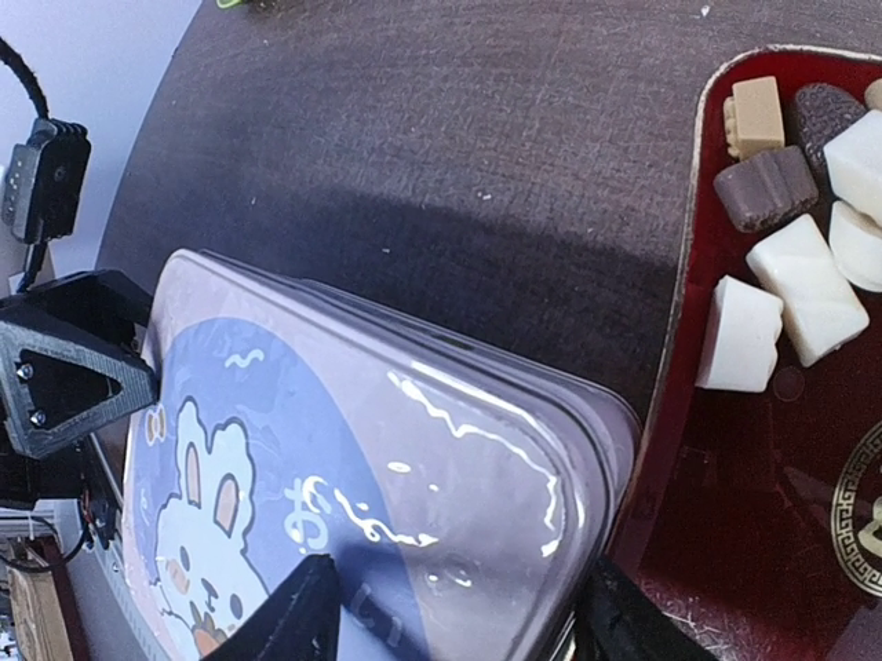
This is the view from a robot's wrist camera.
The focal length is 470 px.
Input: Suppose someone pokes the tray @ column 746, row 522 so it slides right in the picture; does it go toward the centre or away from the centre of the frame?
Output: Away from the centre.
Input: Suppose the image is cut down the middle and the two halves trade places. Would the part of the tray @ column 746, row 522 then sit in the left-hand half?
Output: Yes.
